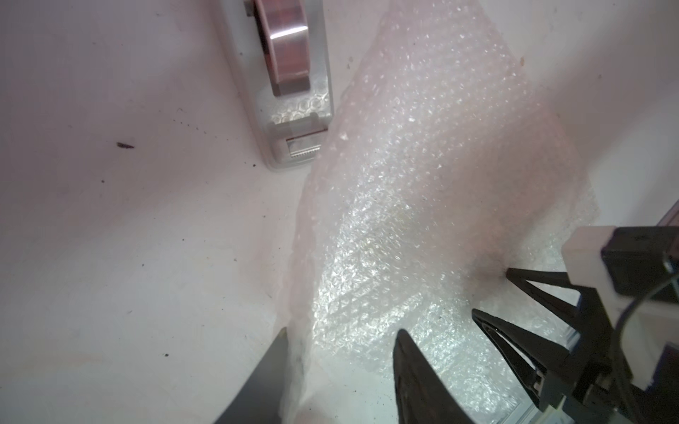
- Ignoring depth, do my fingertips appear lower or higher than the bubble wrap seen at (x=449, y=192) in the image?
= lower
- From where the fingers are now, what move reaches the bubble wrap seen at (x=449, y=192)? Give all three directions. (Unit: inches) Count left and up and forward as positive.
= -4.0, +0.0, +5.6
